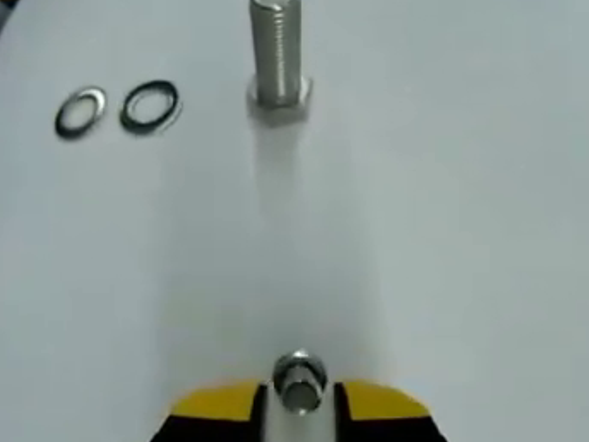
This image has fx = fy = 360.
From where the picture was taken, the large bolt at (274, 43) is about 12.6 cm away.
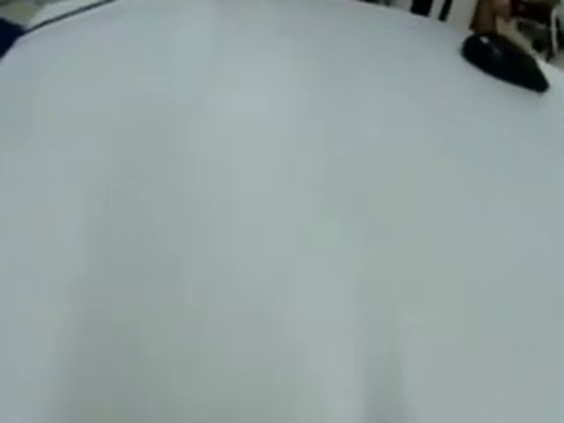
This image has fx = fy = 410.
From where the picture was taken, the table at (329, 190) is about 20.2 cm away.
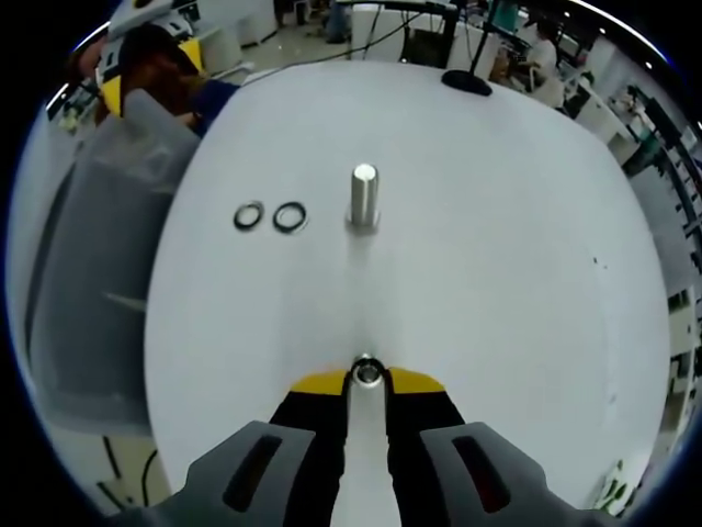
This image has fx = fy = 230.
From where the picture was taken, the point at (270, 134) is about 25.9 cm away.
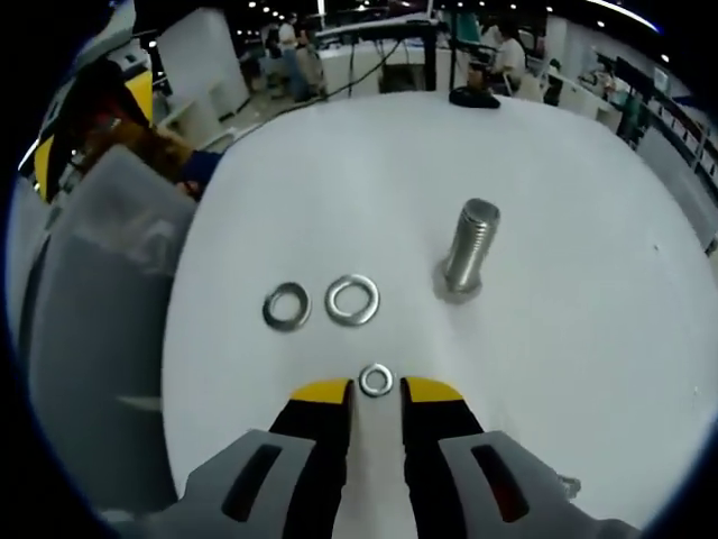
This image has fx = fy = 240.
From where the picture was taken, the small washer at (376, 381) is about 11.9 cm away.
